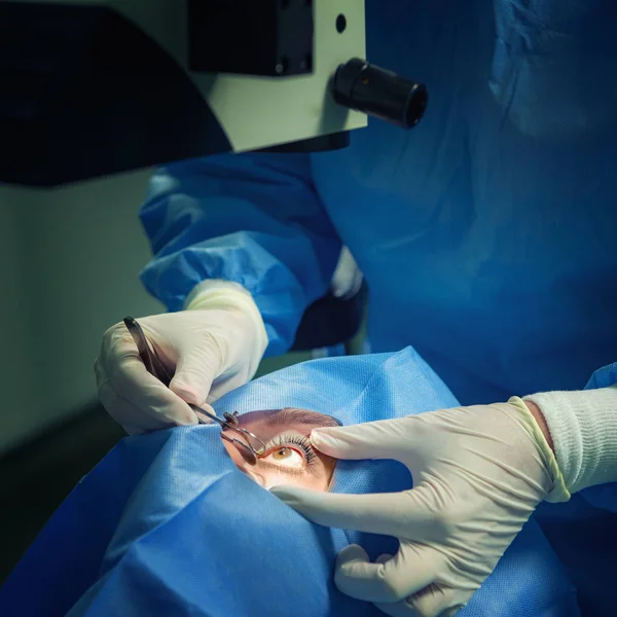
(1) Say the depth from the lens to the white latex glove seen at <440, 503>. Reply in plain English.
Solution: 54.9 centimeters or so.
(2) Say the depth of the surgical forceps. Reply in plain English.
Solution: 66.3 centimeters or so.
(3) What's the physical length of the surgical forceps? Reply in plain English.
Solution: Around 11.7 centimeters, longest side.
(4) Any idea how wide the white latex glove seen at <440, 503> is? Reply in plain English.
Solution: Looks like 9.9 centimeters.
